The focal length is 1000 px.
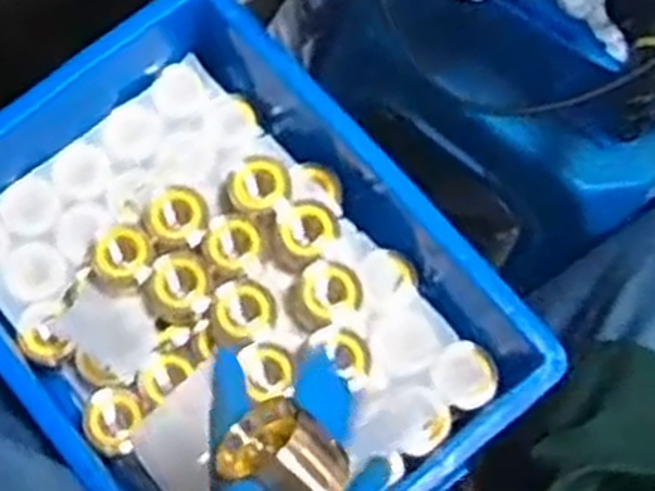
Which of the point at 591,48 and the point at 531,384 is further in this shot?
the point at 591,48

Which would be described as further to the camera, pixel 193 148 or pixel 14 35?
pixel 14 35

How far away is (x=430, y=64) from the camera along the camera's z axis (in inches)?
29.47

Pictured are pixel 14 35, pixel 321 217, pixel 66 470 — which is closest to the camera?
pixel 66 470

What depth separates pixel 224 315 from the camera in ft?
2.016

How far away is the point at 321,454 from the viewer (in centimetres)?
35.1

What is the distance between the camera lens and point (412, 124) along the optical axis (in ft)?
2.749

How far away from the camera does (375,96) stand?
846 mm

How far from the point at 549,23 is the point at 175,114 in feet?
0.826

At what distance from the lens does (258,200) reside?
650mm

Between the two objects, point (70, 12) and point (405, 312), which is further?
point (70, 12)

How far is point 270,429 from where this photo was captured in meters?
0.358

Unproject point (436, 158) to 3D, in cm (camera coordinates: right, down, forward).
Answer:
(8.9, -7.2, 85.0)

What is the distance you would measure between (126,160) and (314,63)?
0.232m

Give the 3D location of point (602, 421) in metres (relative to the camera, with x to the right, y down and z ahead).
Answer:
(0.168, 0.109, 0.638)

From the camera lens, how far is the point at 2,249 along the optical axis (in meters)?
0.636

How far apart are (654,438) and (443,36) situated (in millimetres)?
305

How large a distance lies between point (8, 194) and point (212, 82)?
0.159 meters

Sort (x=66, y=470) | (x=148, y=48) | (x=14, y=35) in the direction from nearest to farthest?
(x=66, y=470)
(x=148, y=48)
(x=14, y=35)

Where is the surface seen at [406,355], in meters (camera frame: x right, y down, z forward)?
(0.049, 0.070, 0.643)

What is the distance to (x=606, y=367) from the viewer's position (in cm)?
64.9

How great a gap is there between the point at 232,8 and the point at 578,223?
1.059ft

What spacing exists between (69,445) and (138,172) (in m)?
0.208
